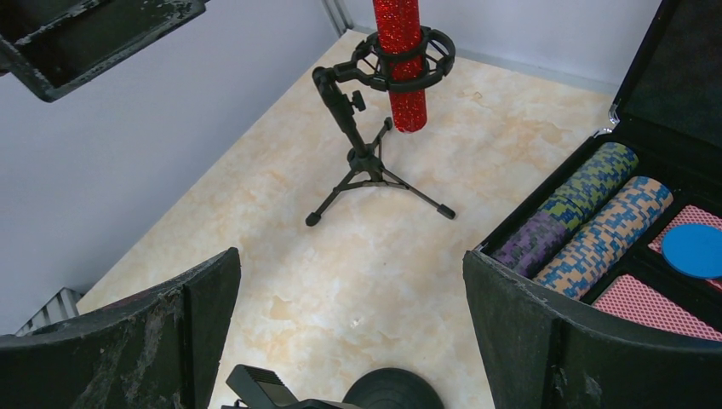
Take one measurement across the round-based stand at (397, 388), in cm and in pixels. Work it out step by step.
Real size ≈ 8.3 cm
Edges: (350, 388), (432, 388)
Apparent size = 432 - 350 = 82 px
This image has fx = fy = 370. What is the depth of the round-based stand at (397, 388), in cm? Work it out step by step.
Distance from the camera = focal length * real size / apparent size = 370 * 8.3 / 82 = 37.5 cm
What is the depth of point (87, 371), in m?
0.064
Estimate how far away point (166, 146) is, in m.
0.649
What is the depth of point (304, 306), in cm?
45.4
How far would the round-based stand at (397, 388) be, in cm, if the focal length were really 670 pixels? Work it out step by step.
Distance from the camera = focal length * real size / apparent size = 670 * 8.3 / 82 = 67.8 cm
